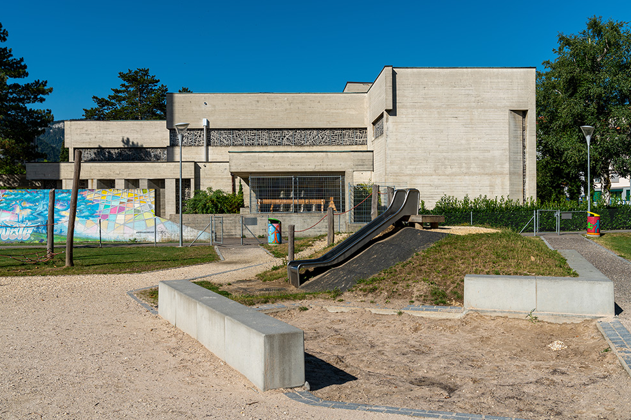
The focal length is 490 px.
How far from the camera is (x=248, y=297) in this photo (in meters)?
10.3

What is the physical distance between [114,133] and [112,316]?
33.7m

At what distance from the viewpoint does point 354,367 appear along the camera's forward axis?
632cm

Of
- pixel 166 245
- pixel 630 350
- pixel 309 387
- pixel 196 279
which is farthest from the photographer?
pixel 166 245

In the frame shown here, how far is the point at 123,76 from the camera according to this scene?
67.6 metres

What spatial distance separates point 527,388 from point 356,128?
33107 mm

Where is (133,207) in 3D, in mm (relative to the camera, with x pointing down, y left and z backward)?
(-137, 10978, -29775)

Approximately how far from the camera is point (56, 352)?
6.61 metres

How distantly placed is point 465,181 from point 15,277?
24.6 m

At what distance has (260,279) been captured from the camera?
1336 centimetres

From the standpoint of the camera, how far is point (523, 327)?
8167 mm

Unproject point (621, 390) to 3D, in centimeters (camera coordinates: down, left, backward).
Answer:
(198, -335, -541)

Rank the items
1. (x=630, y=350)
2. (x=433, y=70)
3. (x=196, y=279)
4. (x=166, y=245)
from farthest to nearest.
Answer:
(x=433, y=70), (x=166, y=245), (x=196, y=279), (x=630, y=350)

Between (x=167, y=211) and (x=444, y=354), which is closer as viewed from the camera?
(x=444, y=354)

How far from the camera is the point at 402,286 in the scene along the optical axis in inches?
406

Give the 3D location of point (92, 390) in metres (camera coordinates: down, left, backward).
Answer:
(1.87, 2.31, -5.11)

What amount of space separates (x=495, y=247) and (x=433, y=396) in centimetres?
712

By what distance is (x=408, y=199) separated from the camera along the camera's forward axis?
13692 mm

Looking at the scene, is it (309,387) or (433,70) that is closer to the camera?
(309,387)

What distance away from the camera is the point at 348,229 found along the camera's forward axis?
24.6 meters

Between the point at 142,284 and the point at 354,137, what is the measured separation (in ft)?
89.0

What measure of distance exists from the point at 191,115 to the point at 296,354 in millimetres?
35155

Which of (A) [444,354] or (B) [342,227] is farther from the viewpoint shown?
(B) [342,227]
